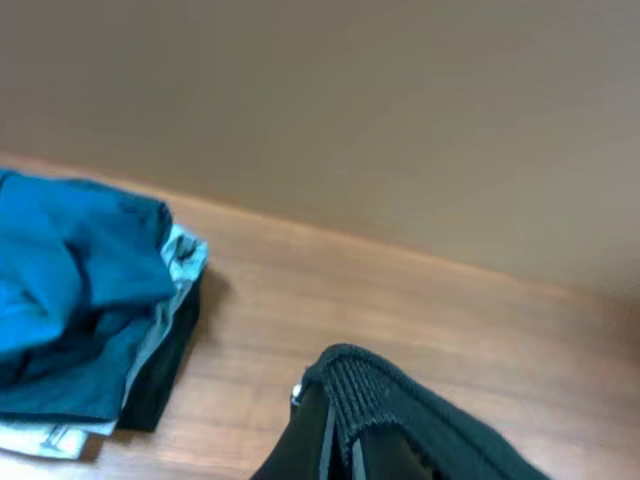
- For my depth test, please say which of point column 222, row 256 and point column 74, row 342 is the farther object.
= point column 222, row 256
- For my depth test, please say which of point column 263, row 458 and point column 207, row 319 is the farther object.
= point column 207, row 319
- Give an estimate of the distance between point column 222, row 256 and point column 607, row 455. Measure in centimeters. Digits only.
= 63.0
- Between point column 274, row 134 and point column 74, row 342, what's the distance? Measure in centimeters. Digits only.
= 33.3
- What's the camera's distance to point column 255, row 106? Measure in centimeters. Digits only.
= 54.7
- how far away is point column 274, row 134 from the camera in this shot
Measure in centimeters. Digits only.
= 57.9
